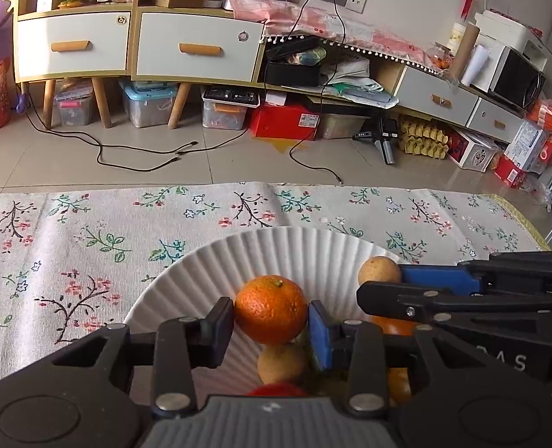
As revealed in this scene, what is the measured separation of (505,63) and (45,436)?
65.12 inches

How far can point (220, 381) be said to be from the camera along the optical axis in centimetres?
14.5

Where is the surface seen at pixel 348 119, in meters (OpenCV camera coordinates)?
(0.279, -0.401, 1.194)

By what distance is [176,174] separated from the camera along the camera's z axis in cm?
86.1

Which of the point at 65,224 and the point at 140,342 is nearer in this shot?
the point at 140,342

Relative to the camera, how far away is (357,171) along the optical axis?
1.109 m

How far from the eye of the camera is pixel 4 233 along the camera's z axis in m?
0.187

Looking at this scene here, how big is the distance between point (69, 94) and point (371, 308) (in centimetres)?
108.3

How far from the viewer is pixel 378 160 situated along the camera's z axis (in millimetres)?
1202

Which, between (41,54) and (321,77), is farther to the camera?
(321,77)

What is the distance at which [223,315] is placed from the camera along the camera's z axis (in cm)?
12.3

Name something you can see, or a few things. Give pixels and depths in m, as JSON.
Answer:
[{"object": "white fluted plate", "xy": [210, 269], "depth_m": 0.172}, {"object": "floral cloth", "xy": [60, 247], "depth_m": 0.194}, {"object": "tiled floor", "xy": [148, 158], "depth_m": 0.883}, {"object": "orange mandarin", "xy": [271, 308], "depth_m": 0.140}]

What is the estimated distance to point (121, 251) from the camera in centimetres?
20.9

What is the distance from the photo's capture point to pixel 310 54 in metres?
0.920

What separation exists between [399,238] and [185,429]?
0.280 meters

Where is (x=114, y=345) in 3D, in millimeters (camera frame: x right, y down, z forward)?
(-44, 33, 78)

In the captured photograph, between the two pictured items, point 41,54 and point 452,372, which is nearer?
point 452,372

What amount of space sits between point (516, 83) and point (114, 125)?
5.702 ft
